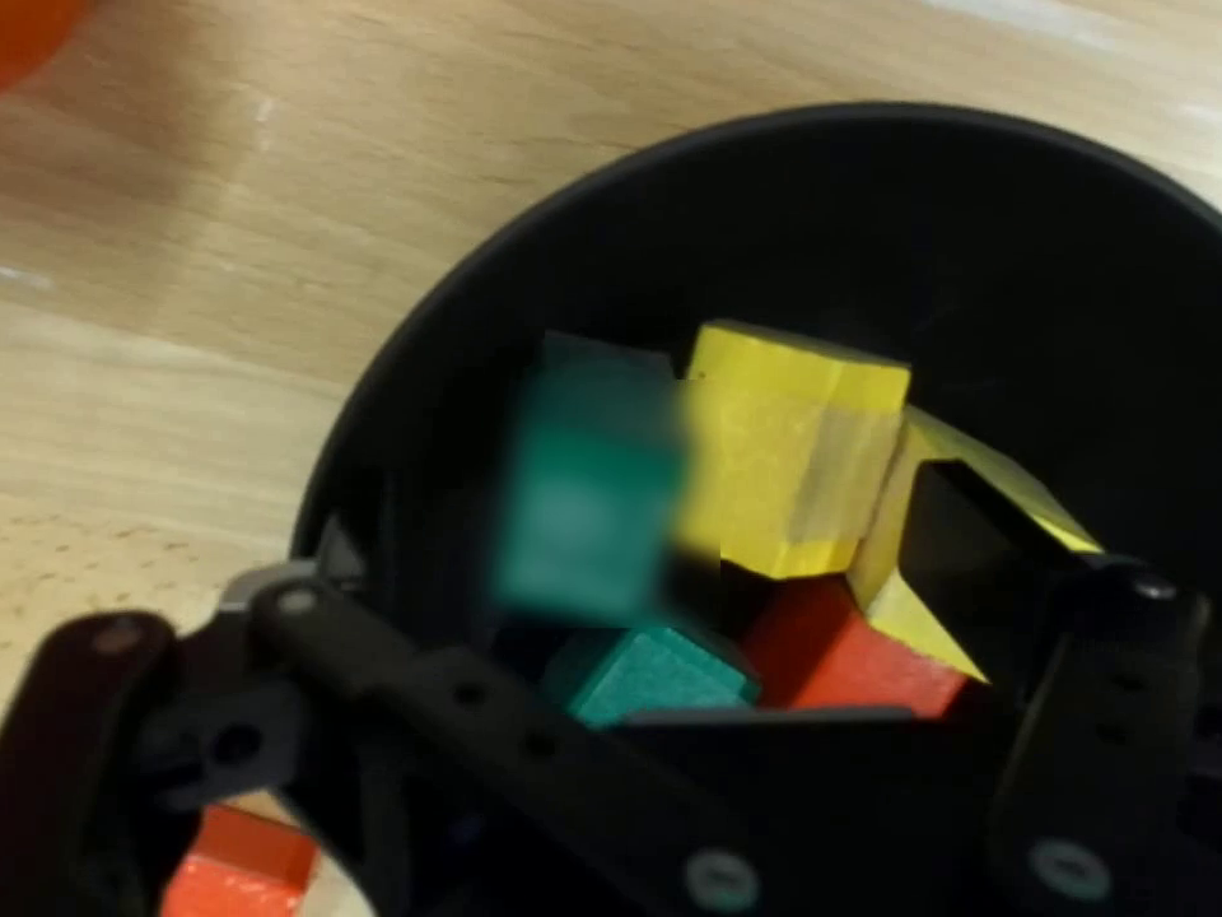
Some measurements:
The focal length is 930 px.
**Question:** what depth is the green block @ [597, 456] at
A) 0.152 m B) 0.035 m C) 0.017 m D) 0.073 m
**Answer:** A)

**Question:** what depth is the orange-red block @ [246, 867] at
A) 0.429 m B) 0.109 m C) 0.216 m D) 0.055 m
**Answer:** C)

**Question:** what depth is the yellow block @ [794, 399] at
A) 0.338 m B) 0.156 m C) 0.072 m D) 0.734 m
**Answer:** B)

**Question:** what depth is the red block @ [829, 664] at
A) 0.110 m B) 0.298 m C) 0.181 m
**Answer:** C)

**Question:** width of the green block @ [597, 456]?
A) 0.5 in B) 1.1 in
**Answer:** B)

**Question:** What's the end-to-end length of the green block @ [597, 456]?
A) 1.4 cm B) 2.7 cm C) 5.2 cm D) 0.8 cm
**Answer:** C)

